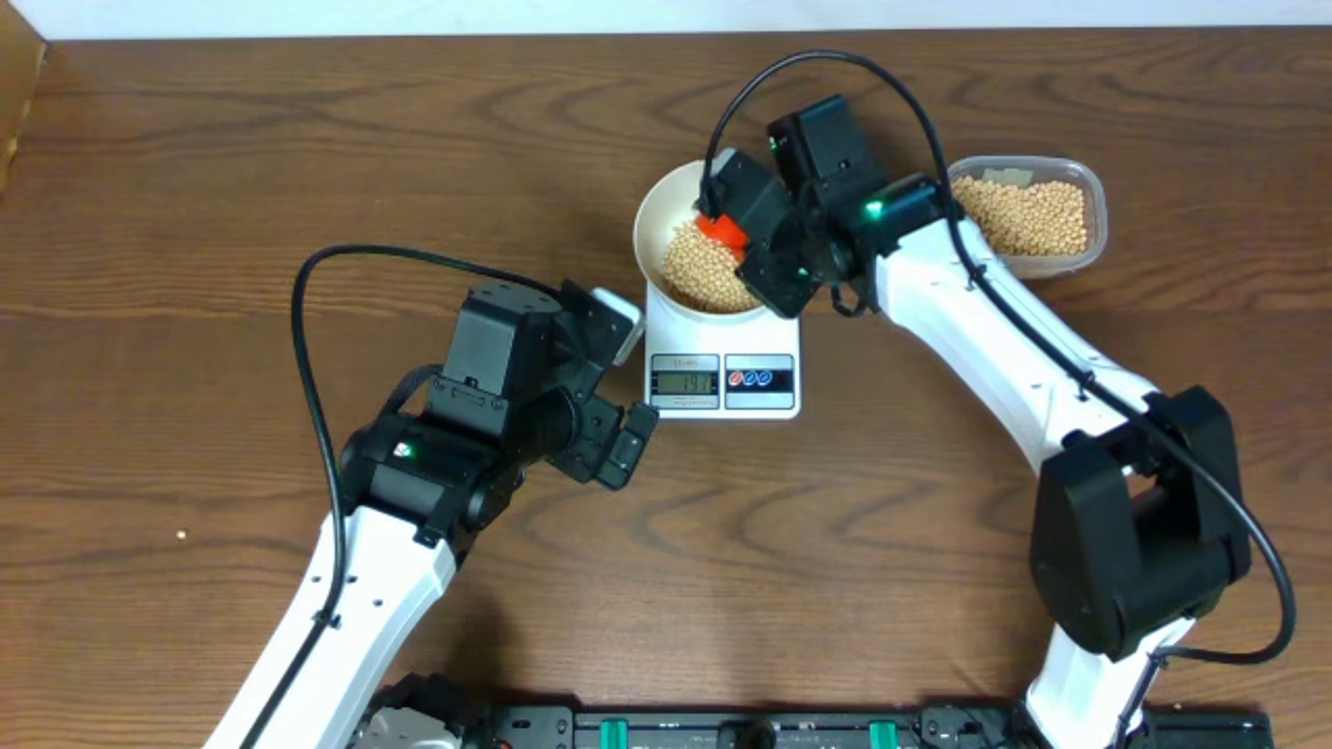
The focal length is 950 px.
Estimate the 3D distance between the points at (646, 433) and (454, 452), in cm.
19.4
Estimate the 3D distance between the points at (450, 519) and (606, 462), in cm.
21.0
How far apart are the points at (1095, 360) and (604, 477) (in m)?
0.342
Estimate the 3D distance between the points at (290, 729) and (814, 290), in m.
0.513
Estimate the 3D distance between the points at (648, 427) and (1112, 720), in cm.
35.9
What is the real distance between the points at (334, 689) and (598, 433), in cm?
26.6
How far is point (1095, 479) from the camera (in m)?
0.449
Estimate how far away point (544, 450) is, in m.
0.627
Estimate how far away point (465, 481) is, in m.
0.502
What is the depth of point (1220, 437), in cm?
45.7
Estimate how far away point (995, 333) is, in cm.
52.3
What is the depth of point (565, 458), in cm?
67.7
